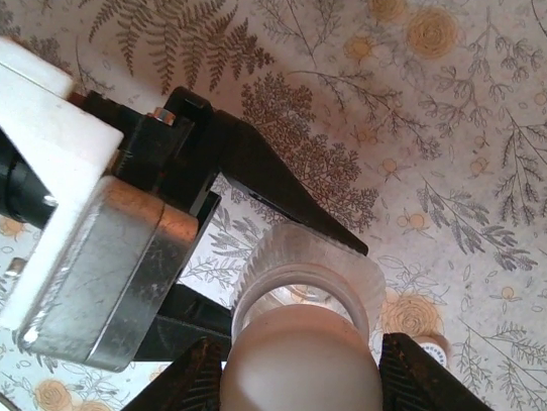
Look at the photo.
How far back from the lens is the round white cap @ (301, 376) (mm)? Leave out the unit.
89
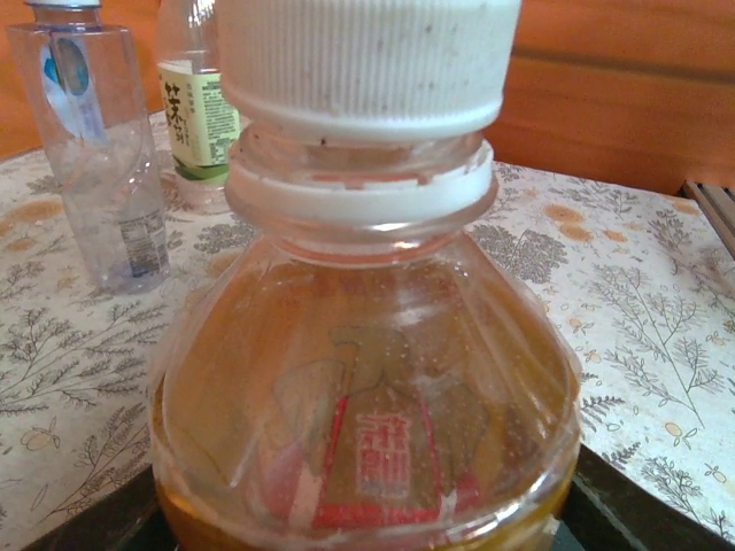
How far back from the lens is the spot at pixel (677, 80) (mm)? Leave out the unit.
510
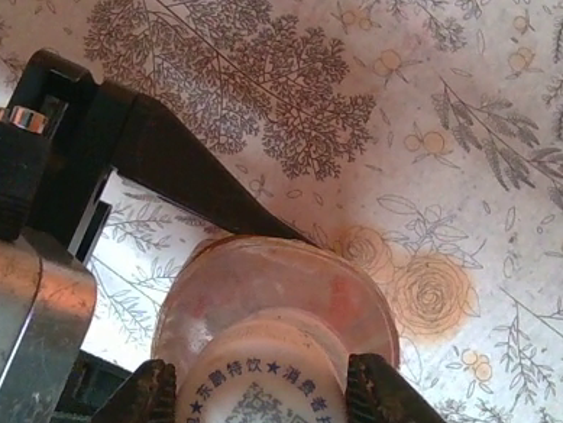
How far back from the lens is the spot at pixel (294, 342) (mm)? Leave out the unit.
97
